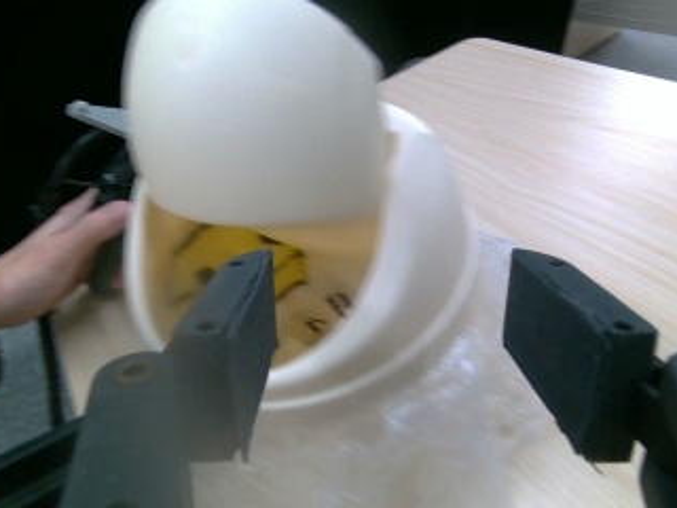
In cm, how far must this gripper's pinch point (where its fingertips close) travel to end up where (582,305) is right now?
4.5

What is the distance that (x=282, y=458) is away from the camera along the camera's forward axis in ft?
0.858

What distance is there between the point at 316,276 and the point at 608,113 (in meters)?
0.362

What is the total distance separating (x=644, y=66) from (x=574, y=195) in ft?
5.605

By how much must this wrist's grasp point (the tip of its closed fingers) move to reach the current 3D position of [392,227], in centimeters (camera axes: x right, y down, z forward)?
(0.5, -1.5, 2.9)

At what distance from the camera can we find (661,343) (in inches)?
10.54

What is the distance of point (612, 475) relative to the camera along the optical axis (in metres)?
0.225

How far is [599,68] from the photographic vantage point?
1.683ft

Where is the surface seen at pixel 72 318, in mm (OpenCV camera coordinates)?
(-219, 53, 383)

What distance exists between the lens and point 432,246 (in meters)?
0.149

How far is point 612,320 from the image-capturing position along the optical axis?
74 millimetres

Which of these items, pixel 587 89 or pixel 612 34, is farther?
pixel 612 34

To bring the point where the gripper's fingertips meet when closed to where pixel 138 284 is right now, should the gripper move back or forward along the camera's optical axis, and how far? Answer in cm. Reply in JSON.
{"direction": "forward", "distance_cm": 7.6}

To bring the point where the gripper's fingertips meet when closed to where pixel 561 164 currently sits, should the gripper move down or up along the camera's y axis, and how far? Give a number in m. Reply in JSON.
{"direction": "up", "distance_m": 0.087}

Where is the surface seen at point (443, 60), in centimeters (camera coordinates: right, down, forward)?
(14.0, -25.8, 60.7)

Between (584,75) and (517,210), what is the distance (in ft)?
0.827

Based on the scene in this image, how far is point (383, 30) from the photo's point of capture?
972 mm

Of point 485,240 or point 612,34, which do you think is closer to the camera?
point 485,240

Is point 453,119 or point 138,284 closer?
point 138,284

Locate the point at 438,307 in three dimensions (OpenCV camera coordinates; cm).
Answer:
(3.4, 1.8, 15.4)

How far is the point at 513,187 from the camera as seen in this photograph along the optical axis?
0.396 meters

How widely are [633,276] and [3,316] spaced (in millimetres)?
427

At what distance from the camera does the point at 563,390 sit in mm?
83

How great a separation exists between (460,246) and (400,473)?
0.145m

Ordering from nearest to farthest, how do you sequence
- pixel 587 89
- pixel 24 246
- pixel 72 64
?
pixel 24 246 < pixel 587 89 < pixel 72 64

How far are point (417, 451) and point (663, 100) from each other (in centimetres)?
42.9

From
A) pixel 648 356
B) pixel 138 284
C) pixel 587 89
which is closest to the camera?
pixel 648 356
